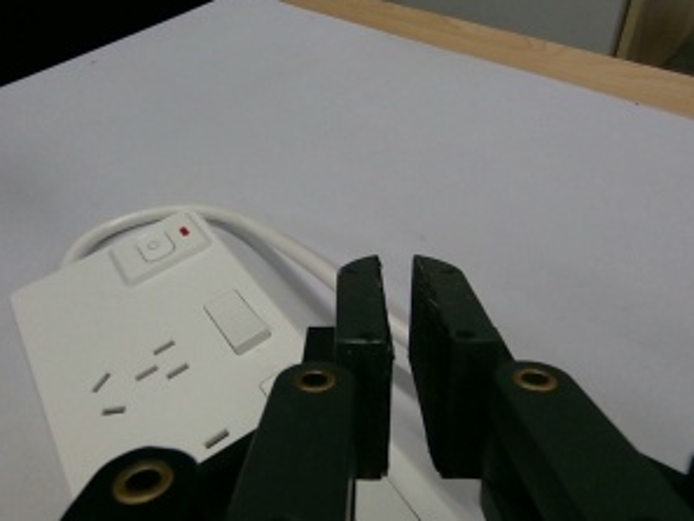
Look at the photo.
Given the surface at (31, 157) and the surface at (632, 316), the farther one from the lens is the surface at (31, 157).
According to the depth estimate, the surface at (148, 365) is 17.5 cm from the camera.
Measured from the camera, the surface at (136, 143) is 32.8 cm away.
